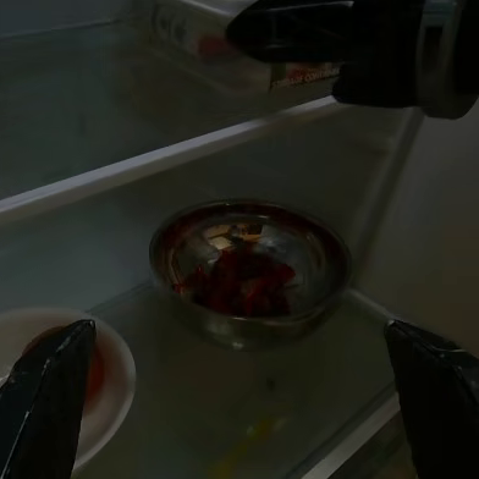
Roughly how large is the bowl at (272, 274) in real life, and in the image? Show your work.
Physical size ≈ 17.2 cm
Opposite edges: (153, 274), (350, 274)
Size in the image = 350 - 153 = 197 px
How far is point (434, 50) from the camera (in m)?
0.180
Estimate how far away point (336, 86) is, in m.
0.232
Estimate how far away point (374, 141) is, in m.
0.447
